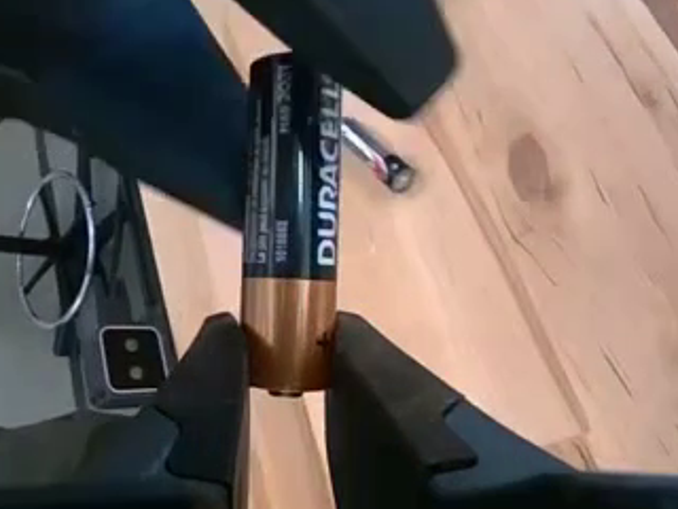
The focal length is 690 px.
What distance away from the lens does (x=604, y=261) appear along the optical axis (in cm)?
27.5

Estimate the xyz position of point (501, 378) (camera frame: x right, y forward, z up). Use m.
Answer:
(0.064, 0.296, -0.050)

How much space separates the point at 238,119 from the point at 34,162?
8.250 ft

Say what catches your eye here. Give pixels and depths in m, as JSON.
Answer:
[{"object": "black Duracell battery", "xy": [293, 223], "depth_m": 0.097}]

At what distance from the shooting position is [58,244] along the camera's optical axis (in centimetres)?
187.5

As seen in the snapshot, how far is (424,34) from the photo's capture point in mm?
81

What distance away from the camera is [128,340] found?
0.417m

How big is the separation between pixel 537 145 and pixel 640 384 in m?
0.099

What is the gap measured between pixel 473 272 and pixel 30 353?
2.283 metres

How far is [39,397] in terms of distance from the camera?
2.201 meters

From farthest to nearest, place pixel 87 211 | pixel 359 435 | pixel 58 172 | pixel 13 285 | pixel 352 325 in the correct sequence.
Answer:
pixel 13 285
pixel 58 172
pixel 87 211
pixel 352 325
pixel 359 435

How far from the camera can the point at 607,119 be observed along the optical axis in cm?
27.9

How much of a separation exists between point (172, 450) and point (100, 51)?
0.081 m

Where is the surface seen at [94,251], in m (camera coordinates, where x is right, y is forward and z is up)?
(-0.678, 1.826, 0.008)

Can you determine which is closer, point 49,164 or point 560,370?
point 560,370

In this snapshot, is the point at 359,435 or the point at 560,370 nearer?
the point at 359,435

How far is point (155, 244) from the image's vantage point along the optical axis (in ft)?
1.505

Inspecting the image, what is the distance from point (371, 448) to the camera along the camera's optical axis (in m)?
0.076
